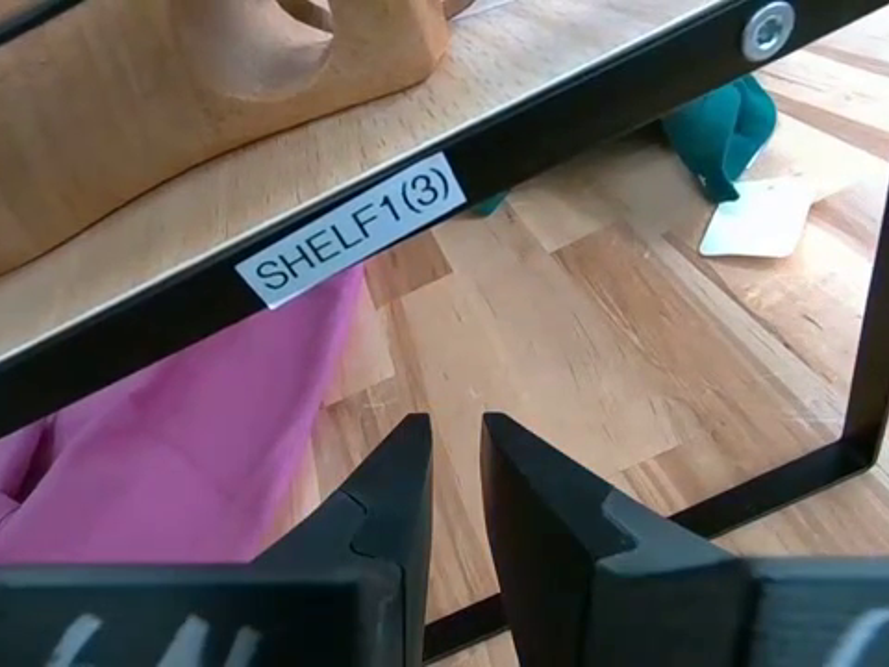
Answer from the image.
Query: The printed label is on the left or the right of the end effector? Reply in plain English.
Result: Going by the photo, left.
